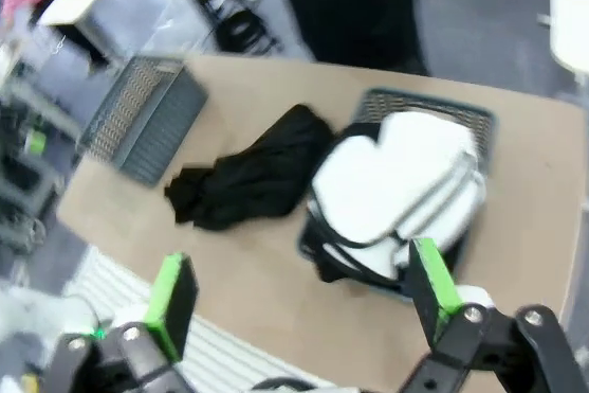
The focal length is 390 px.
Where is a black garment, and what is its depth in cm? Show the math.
Pixel: (262, 181)
Opposite edges: (240, 152), (276, 216)
Size in the image = sqrt((276 - 240)**2 + (216 - 152)**2) = 73 px
Physical size ~ 14.1 cm
Distance from the camera = focal length * physical size / size in the image = 390 * 14.1 / 73 = 75.3 cm
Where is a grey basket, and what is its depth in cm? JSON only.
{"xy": [143, 134], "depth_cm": 75.8}
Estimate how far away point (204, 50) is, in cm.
233.9
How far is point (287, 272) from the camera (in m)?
0.651
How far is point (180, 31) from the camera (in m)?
2.411
